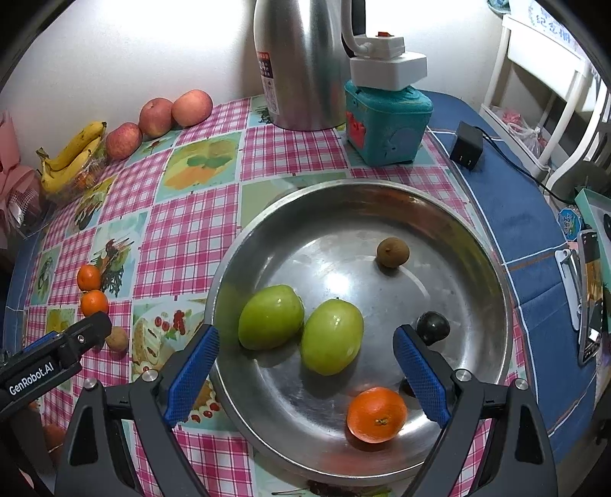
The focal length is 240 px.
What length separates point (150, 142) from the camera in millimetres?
331

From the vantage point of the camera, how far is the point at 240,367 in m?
0.148

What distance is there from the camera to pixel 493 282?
0.143 meters

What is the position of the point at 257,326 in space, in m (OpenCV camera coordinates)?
(-0.031, 0.041, 0.146)

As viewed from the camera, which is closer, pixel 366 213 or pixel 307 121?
pixel 366 213

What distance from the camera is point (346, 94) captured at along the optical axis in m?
0.200

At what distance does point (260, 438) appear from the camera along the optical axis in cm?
11.2

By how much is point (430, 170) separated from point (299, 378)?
26.1 cm

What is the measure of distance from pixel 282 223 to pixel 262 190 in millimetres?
67

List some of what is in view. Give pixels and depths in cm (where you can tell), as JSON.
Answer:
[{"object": "black charger", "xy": [466, 146], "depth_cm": 21.2}, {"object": "dark plum", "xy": [434, 323], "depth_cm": 14.4}, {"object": "steel plate", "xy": [492, 290], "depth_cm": 14.2}, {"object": "longan", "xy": [392, 251], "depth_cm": 17.1}, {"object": "phone", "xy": [591, 298]}]

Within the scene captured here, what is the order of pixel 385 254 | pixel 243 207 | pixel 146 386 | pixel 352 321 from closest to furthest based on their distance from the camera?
pixel 146 386
pixel 352 321
pixel 385 254
pixel 243 207

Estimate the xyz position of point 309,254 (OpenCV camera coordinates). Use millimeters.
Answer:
(4, -8, 197)

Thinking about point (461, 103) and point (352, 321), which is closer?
point (352, 321)

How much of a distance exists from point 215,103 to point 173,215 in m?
0.277

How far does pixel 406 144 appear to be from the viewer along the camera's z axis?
212mm

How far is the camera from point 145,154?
1.005 feet

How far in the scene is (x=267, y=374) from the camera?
0.516ft

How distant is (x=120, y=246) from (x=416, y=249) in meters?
0.331
